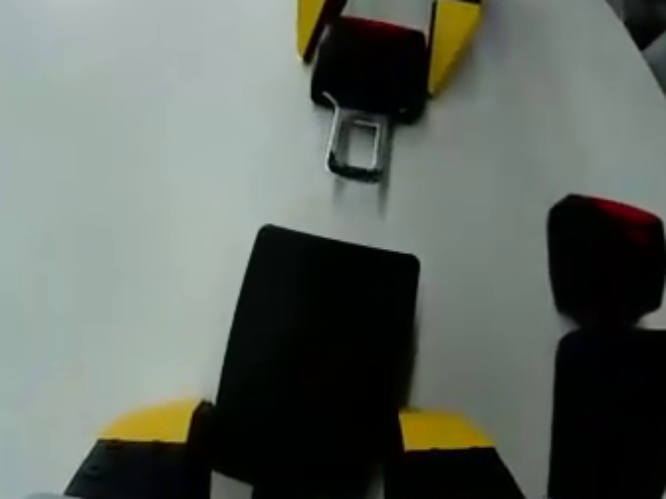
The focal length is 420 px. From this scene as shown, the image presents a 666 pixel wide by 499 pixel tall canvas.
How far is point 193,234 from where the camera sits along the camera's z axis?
0.15 meters

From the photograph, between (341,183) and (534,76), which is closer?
(341,183)

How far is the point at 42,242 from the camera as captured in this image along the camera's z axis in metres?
0.14

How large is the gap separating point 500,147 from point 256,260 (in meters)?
0.13

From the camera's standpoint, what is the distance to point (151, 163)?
160 mm

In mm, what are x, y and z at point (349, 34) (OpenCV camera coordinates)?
(9, -95, 169)

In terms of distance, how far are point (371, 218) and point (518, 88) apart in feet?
0.40

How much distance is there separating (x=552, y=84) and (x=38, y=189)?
0.898ft

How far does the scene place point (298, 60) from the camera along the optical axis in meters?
0.19

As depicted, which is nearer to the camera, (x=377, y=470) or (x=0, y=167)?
(x=377, y=470)

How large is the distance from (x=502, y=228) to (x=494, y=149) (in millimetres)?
41

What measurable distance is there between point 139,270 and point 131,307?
0.01 meters

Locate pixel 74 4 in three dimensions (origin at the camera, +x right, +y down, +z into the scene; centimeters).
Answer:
(-16.7, -15.7, 20.0)

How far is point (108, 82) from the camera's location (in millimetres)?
175

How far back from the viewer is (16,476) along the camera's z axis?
10.5 centimetres

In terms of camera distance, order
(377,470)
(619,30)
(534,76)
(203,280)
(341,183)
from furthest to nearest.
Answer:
1. (619,30)
2. (534,76)
3. (341,183)
4. (203,280)
5. (377,470)

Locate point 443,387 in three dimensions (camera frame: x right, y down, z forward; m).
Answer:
(0.039, 0.049, 0.139)

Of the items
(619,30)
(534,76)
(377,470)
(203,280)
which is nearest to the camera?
(377,470)

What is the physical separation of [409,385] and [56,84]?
219mm

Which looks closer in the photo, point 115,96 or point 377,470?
point 377,470

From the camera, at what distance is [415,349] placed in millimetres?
143

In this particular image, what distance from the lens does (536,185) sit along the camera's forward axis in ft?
0.58

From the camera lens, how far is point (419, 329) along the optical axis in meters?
0.15
